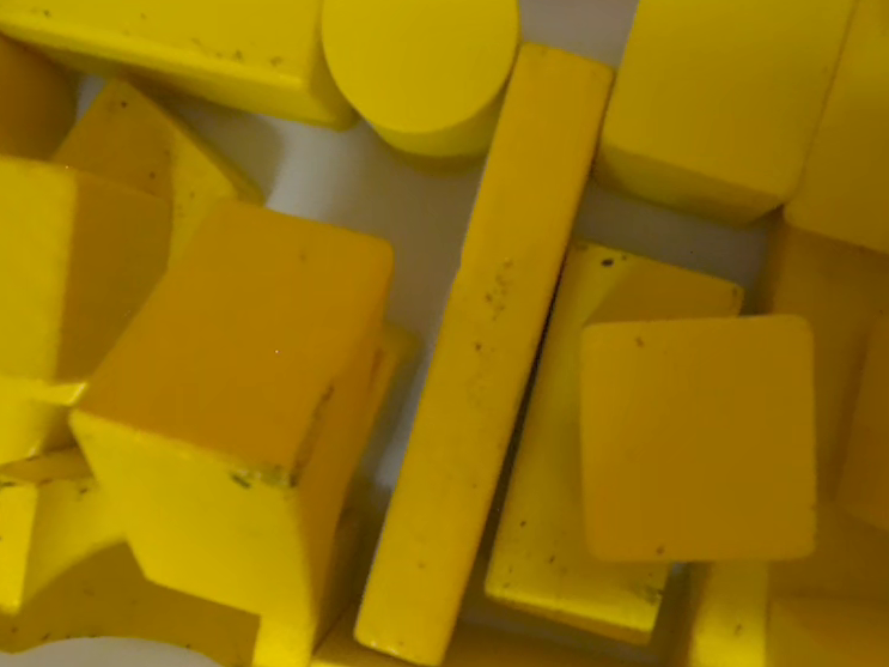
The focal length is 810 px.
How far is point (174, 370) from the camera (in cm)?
10.2
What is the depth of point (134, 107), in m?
0.138
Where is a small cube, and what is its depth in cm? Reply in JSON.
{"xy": [700, 393], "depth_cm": 10.5}
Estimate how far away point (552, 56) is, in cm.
11.9
